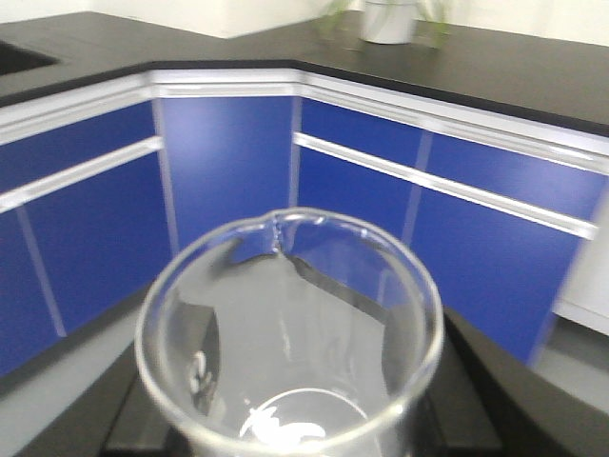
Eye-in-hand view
I'd like the distance from the camera to the spot at pixel [137, 202].
(1) 0.64 metres
(2) 0.32 metres
(3) 1.29 metres
(4) 2.62 metres
=> 3
Determine the additional camera distance of the spot at pixel [196, 155] over the spot at pixel [226, 276].
(1) 2.49 metres
(2) 1.20 metres
=> 2
which one is more distant the spot at pixel [191, 367] or the spot at pixel [157, 172]
(1) the spot at pixel [157, 172]
(2) the spot at pixel [191, 367]
=> 1
Judging from the image, how far is the spot at pixel [299, 361] from the spot at pixel [226, 276]?
(1) 0.05 metres
(2) 0.07 metres
(3) 0.03 metres
(4) 0.02 metres
=> 3
I'm wondering how far the spot at pixel [196, 155] is from the spot at pixel [157, 172].
(1) 0.19 metres
(2) 0.12 metres
(3) 0.32 metres
(4) 0.07 metres
=> 2
distance from camera to the spot at pixel [299, 361]?
(1) 1.32 metres
(2) 0.60 metres
(3) 0.13 metres
(4) 0.27 metres
=> 3
